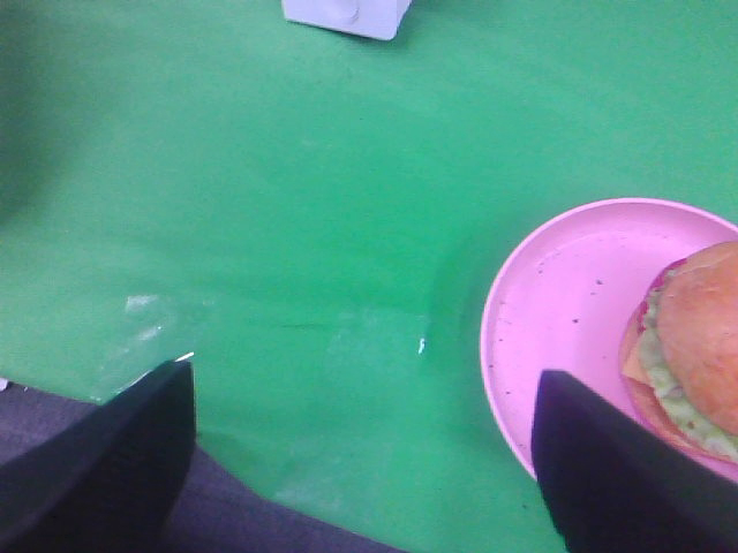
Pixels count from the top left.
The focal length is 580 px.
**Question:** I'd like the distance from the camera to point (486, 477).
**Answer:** 34.9 cm.

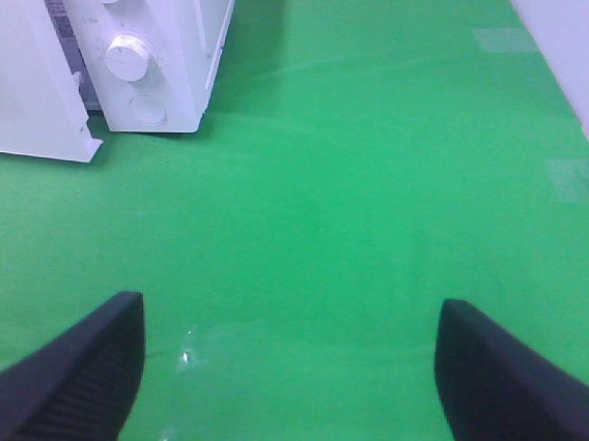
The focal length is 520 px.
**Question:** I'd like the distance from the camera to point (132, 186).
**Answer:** 49.8 cm.

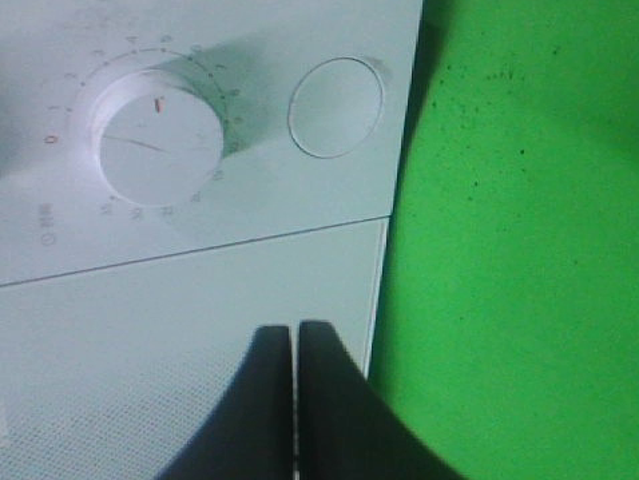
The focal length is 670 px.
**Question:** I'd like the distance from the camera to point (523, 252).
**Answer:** 20.5 cm.

